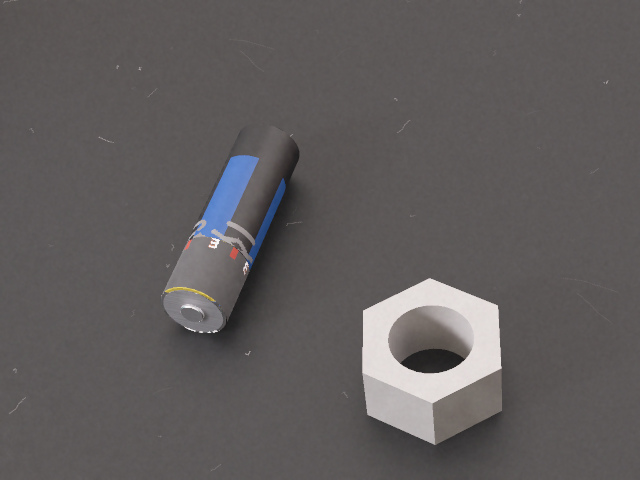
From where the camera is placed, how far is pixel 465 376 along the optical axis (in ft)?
1.560

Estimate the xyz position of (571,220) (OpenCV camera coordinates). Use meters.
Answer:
(0.078, -0.006, 0.536)

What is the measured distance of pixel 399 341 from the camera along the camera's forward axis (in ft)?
1.637

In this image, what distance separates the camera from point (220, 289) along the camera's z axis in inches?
20.01

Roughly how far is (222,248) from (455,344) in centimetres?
7.5

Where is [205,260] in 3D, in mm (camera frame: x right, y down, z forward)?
(-34, 6, 511)

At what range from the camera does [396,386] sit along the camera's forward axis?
18.72 inches

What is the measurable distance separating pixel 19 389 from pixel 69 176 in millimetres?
87

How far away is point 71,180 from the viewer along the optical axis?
56.8 cm

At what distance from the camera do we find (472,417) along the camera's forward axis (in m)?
0.486

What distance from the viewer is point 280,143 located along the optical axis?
0.544 m

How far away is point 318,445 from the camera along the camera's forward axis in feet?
1.606

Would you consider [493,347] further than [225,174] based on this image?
No

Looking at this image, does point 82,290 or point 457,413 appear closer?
point 457,413

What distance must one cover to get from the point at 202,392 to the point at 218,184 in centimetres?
6.8

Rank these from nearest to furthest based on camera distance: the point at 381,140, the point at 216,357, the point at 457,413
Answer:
the point at 457,413, the point at 216,357, the point at 381,140

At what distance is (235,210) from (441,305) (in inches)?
2.89
